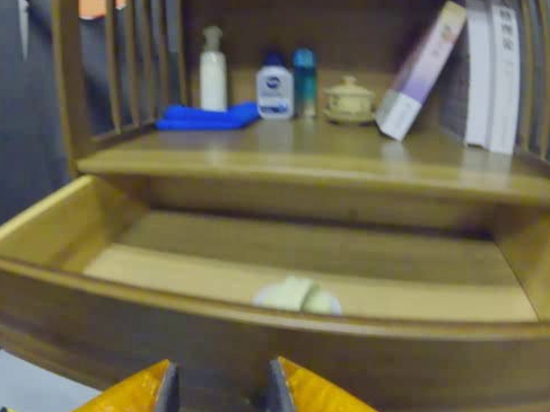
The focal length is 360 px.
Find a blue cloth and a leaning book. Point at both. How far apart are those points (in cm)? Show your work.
Blue cloth: pixel (209, 116), depth ≈ 52.8 cm
Leaning book: pixel (421, 84), depth ≈ 39.1 cm
Offset across the image ≈ 28.0 cm
Depth offset = 52.8 - 39.1 = 13.7 cm
Distance = sqrt(offset across the image^2 + depth offset^2) = sqrt(28.0^2 + 13.7^2) = 31.2 cm
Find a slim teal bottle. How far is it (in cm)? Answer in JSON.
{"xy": [304, 81], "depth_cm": 56.2}
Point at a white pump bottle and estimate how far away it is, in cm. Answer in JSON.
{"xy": [214, 72], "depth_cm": 58.2}
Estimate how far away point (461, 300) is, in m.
0.30
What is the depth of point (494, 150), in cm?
38.6
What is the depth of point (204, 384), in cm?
18.6
